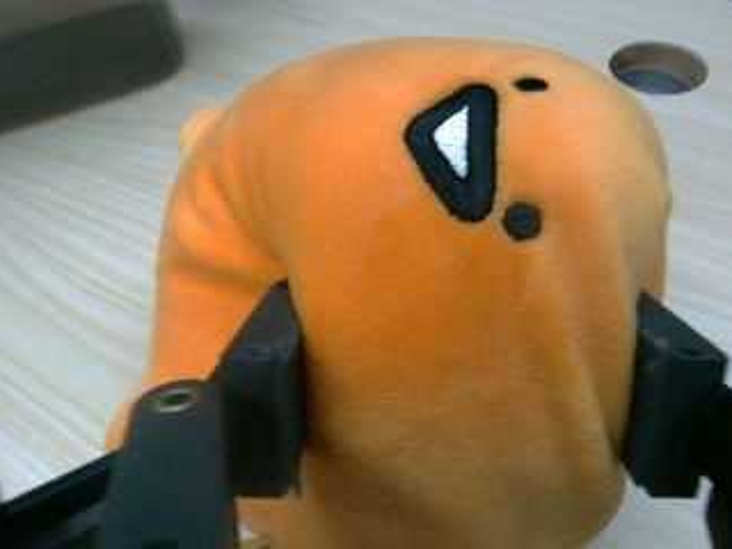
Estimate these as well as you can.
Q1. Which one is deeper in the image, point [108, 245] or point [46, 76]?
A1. point [46, 76]

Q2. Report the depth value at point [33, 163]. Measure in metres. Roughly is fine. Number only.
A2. 0.29

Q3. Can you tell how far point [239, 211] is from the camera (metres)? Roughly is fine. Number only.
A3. 0.10

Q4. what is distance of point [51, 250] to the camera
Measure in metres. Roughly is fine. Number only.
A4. 0.25

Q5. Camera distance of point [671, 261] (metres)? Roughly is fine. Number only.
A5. 0.19

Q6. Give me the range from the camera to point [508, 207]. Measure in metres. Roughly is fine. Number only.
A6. 0.07

